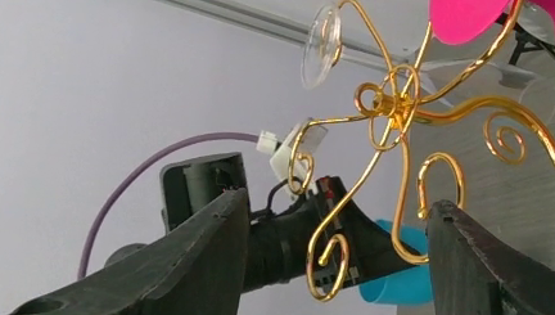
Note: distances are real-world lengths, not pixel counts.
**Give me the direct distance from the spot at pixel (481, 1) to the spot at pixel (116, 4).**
80.5 cm.

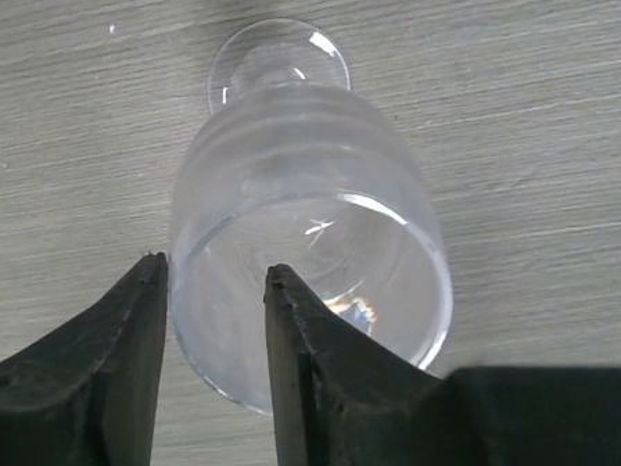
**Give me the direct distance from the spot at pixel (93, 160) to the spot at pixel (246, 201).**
18.1 cm.

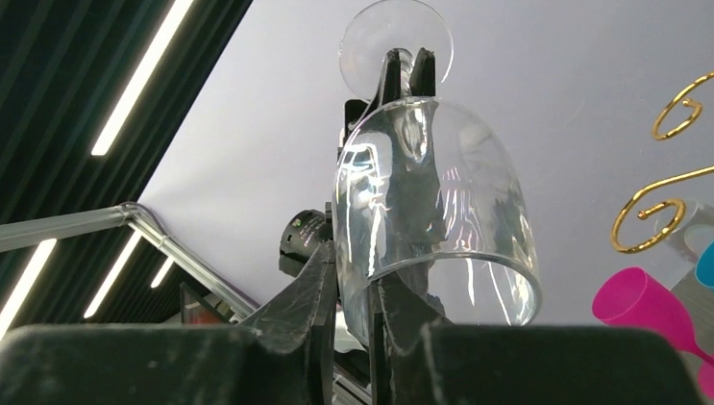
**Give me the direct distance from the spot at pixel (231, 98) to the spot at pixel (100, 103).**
164.9 cm.

